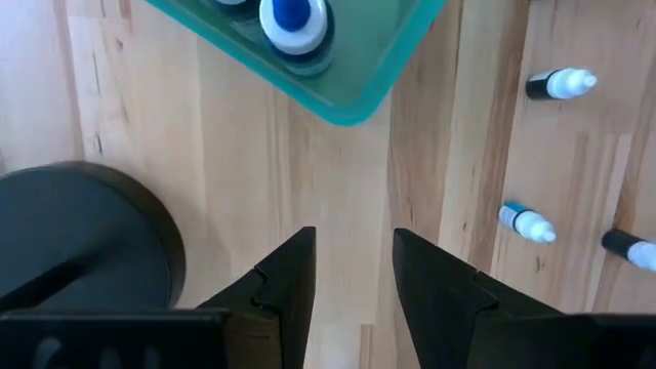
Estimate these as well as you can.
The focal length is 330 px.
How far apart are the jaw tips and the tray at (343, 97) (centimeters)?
Roughly 14.9 centimeters.
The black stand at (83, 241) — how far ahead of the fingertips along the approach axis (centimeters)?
Roughly 10.5 centimeters ahead of the tips.
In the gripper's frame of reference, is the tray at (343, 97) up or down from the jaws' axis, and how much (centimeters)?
Move the gripper 3.5 centimeters up.
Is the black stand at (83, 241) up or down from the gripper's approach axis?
The gripper should go down.
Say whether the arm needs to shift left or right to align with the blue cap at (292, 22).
Confirmed: left.
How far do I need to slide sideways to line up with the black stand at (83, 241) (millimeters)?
182 millimeters to the left, approximately.
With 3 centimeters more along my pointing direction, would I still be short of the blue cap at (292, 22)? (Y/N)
Y
